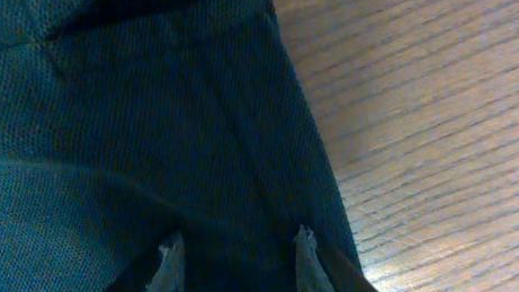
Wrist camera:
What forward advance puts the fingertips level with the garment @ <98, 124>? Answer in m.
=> Roughly 0.007 m
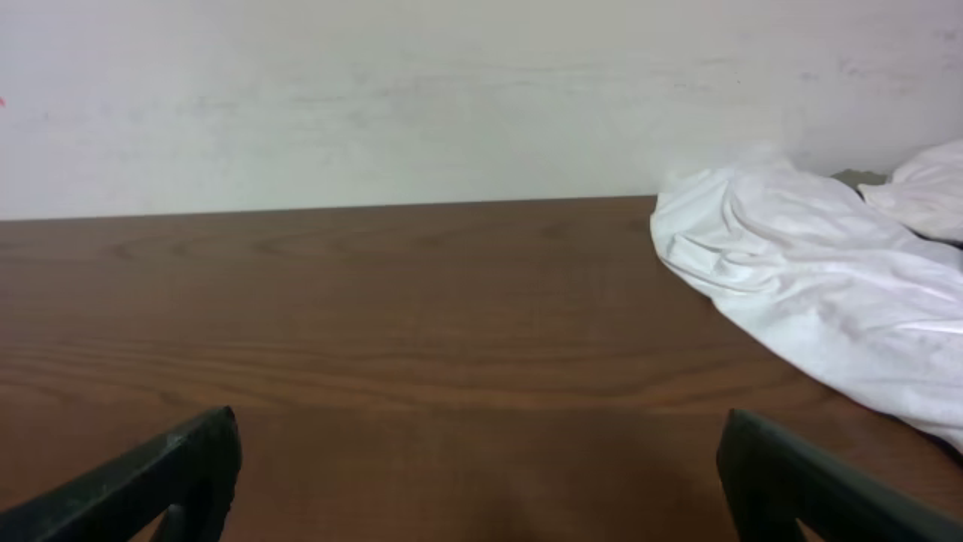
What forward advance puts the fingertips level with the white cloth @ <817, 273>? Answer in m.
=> Roughly 0.259 m
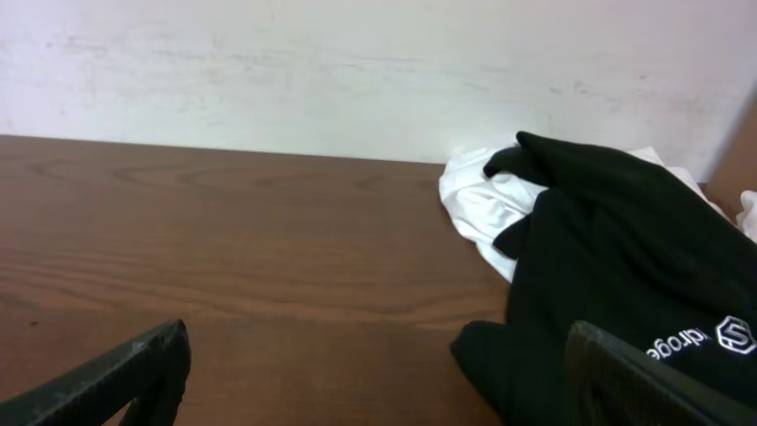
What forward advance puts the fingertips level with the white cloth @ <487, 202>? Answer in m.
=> Roughly 0.349 m
